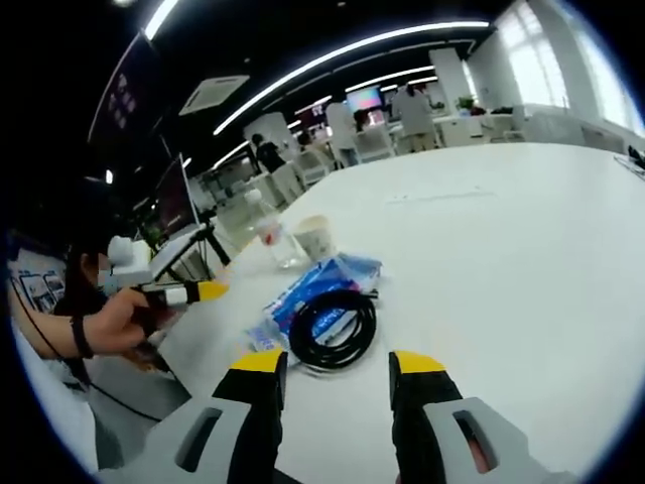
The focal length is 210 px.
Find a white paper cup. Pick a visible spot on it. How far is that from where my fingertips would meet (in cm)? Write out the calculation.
Where the fingertips would meet: at (350, 338), depth ≈ 12.8 cm
White paper cup: at (312, 234), depth ≈ 36.6 cm
Ahead = object depth - fingertip depth = 36.6 - 12.8 = 23.8 cm
Right of the fingertips ≈ -4.6 cm
Down from the fingertips ≈ -8.5 cm
Total distance = √(ahead² + right² + down²) = √(23.8² + (-4.6)² + (-8.5)²) = 25.7 cm
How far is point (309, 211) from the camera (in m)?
0.73
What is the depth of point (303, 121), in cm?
322.2
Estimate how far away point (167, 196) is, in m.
0.59
